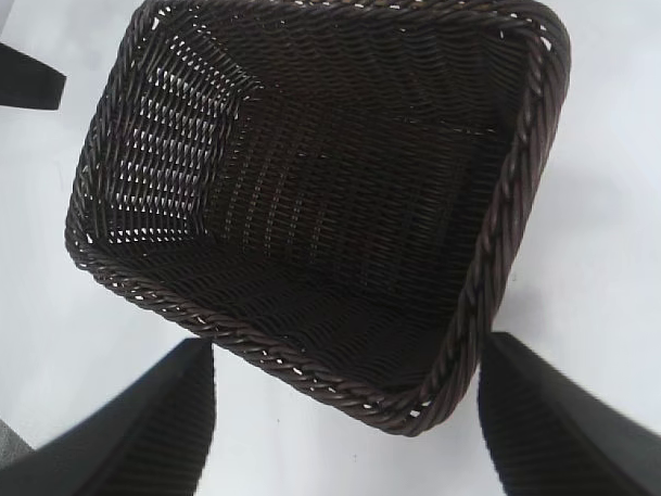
Question: Is the camera closer to point [408, 281] than to point [185, 248]? Return a boolean.
Answer: true

Question: Is the camera closer to point [576, 440] than to point [308, 370]? Return a boolean.
Answer: true

Question: Is the camera closer to point [251, 83] than to point [63, 159]? Return a boolean.
Answer: true

Question: I want to know how far point [467, 354] is from the camera. Tell me briefly.
Answer: It's about 0.231 metres away.

Question: How far are point [576, 440] and point [251, 83] from each other? Tell me briefly.
Answer: The distance is about 0.393 metres.

Question: If you stretched a string from point [63, 159] straight to point [408, 281], how long would it be? Tell me briefly.
Answer: Straight line: 0.405 metres.

